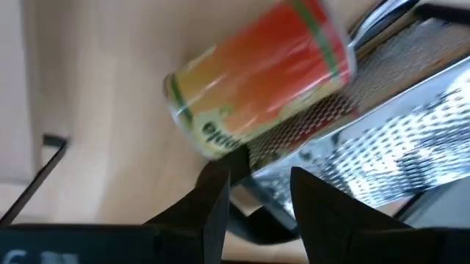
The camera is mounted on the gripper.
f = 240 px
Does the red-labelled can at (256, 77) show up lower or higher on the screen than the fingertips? Higher.
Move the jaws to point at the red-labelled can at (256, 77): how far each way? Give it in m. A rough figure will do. Left 0.00 meters; up 0.04 meters.
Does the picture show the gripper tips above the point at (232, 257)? Yes.
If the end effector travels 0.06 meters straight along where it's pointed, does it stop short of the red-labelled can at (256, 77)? No.
